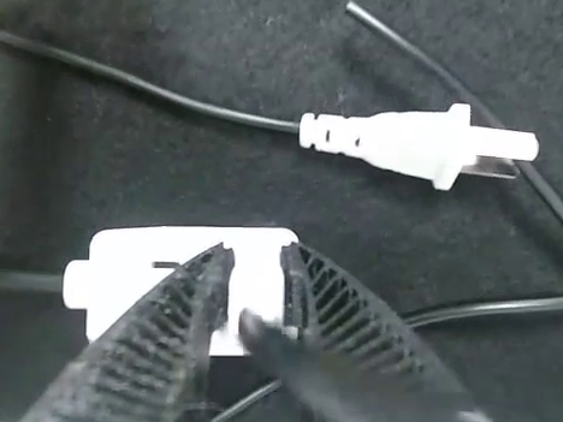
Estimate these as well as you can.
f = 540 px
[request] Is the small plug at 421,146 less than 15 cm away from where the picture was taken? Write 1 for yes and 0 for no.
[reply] 1
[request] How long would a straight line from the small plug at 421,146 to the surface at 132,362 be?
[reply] Estimated: 7.4 cm.
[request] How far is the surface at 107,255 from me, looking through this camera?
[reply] I'd estimate 13.4 cm.
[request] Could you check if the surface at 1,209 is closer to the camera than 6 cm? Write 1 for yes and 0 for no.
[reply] 0
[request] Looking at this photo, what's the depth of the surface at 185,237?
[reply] Somewhere near 14.0 cm.
